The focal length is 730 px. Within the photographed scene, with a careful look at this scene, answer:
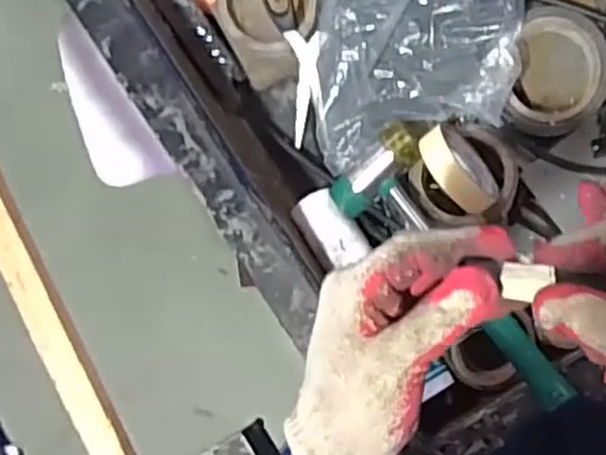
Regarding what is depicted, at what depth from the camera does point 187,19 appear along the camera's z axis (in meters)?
0.742

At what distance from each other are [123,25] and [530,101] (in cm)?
35.6

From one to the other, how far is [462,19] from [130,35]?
0.919 feet

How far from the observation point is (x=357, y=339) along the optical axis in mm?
367

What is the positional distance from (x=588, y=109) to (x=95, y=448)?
0.516 meters

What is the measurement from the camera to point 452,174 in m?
0.614

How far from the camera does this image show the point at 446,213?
0.670 m

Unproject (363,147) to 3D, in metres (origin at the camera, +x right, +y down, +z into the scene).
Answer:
(0.057, -0.071, 0.675)

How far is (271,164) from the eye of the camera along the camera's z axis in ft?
2.486

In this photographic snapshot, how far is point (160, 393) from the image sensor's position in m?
1.468

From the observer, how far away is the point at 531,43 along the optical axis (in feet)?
2.188

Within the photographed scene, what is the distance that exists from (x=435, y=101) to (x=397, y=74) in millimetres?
42

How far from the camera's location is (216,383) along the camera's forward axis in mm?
1511

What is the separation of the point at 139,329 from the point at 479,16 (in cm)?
102.3

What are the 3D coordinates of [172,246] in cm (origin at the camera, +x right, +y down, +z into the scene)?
(-24.0, 4.1, 149.4)

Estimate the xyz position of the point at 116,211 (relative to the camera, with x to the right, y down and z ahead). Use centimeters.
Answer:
(-32.8, -2.4, 144.1)

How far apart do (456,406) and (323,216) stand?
0.223m

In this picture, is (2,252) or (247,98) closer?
(2,252)

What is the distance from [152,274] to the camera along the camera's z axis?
148.3 centimetres
